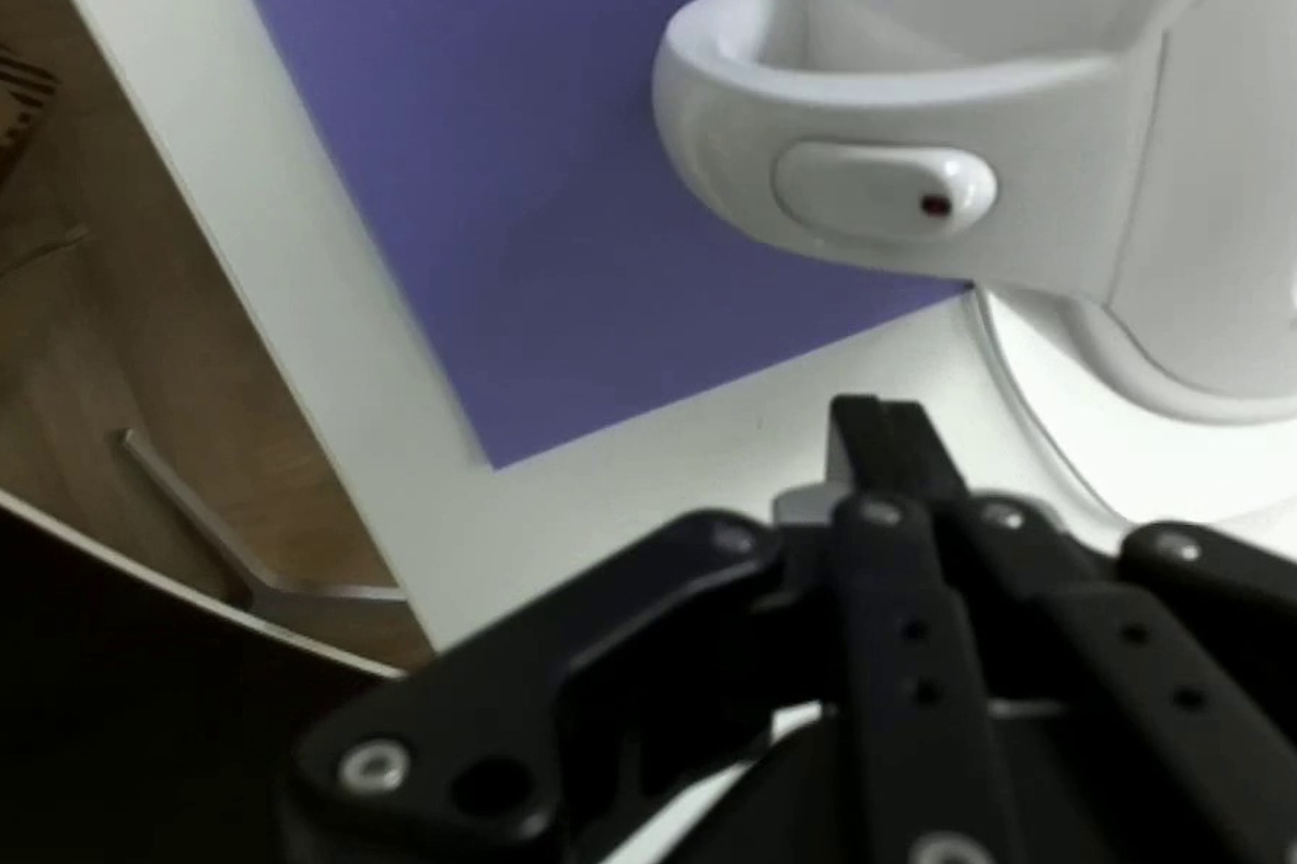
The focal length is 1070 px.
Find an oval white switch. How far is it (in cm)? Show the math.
Pixel: (868, 191)
Opposite edges: (773, 190), (995, 202)
Apparent size = √((995 - 773)² + (202 - 190)²) = 222 px
Physical size ≈ 3.9 cm
Distance = focal length × physical size / apparent size = 1070 × 3.9 / 222 = 18.8 cm
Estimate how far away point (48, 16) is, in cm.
91.7
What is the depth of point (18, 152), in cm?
91.8
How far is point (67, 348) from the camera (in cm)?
105.7
